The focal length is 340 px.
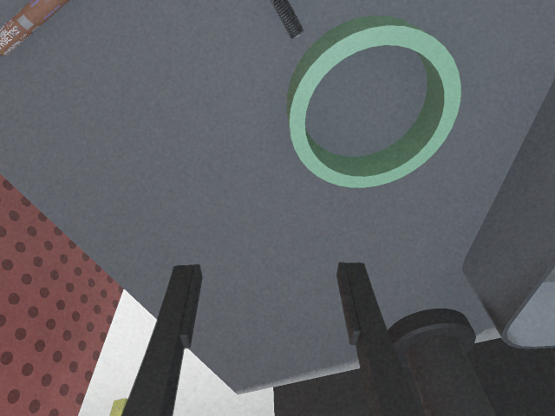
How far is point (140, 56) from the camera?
18.6 centimetres

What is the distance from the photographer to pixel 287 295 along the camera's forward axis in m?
0.325

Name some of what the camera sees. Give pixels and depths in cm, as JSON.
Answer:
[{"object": "pen", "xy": [27, 22], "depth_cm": 16.5}]

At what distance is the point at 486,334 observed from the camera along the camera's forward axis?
388mm

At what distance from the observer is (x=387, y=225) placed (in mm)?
274

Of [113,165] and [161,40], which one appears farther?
[113,165]

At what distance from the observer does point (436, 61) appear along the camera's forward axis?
17.2 centimetres

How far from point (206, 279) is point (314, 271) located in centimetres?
9.5

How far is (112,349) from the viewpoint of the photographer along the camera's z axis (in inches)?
66.67

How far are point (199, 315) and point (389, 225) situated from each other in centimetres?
19.9

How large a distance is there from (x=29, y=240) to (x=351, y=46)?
58.4 cm

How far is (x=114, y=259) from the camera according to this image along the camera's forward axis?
0.926 feet

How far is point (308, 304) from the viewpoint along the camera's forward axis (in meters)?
0.335

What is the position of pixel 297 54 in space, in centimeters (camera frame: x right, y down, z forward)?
(1.1, -8.4, 18.9)

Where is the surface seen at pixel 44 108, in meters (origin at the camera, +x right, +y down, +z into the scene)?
(-0.136, -0.058, 0.201)

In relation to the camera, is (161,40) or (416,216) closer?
(161,40)

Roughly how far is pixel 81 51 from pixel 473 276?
0.324m

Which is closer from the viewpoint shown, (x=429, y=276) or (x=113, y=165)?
(x=113, y=165)
